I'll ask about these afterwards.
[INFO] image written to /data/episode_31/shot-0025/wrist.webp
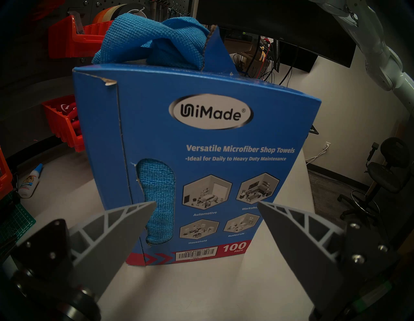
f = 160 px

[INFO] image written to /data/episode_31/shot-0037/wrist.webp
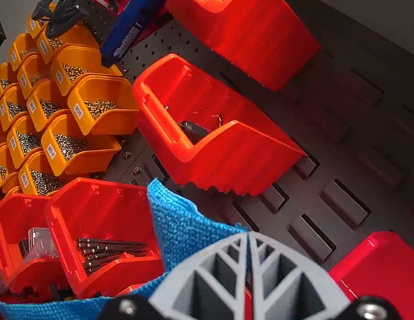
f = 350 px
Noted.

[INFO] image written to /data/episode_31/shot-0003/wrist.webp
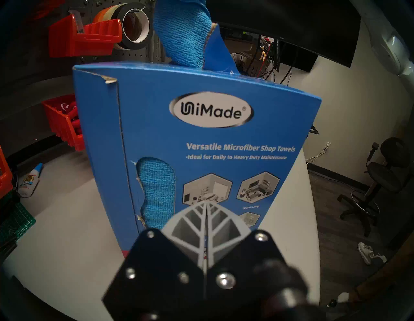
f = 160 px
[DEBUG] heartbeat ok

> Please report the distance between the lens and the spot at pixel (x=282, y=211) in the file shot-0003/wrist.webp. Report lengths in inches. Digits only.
13.1
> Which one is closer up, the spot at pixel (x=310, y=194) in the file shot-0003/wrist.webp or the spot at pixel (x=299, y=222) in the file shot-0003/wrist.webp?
spot at pixel (x=299, y=222) in the file shot-0003/wrist.webp
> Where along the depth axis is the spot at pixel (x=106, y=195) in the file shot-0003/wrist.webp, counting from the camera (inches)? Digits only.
4.9
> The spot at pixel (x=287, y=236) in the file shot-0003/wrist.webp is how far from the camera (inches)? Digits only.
11.0
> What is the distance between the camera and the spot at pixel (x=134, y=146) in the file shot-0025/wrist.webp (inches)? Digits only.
4.2
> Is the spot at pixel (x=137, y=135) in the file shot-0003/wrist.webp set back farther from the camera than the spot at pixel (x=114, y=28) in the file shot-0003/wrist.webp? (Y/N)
N
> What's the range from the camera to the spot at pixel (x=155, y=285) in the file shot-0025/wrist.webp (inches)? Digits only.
7.3
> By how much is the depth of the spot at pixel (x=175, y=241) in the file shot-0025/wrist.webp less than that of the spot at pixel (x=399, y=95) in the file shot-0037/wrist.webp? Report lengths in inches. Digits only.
5.6
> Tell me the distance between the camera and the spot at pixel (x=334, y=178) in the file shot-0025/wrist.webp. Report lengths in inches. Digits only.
89.5
